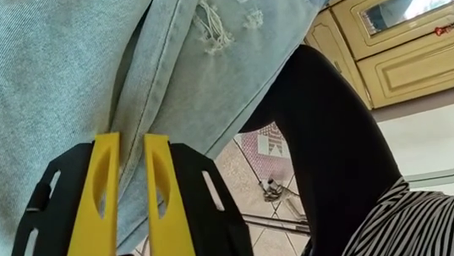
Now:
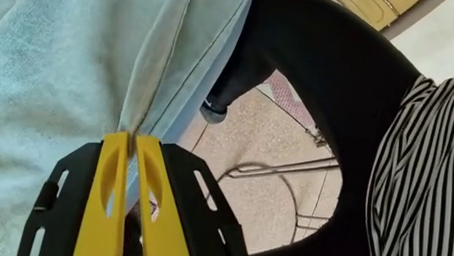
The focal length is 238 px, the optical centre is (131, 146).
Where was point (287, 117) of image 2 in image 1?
[246, 166]
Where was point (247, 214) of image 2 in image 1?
hidden
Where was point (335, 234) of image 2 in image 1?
out of view
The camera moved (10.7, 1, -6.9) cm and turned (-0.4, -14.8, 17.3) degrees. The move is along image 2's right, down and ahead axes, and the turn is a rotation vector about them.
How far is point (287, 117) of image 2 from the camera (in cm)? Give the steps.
Match in image 1: (246, 166)
Lens distortion: too large to triangulate
Depth ≈ 104.5 cm
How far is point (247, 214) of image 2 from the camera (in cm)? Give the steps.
Match in image 1: hidden, so can't triangulate
Depth ≈ 95.3 cm
